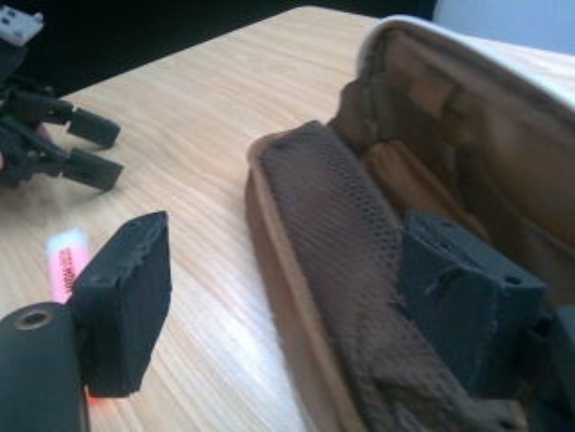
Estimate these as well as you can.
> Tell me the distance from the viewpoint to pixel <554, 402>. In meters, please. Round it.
0.07 m
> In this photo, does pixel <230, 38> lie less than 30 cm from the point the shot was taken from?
no
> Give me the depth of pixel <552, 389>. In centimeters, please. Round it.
7 cm
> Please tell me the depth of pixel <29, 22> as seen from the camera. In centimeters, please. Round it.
25 cm
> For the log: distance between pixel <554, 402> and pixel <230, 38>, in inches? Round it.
22 in
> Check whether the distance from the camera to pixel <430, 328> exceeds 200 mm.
no
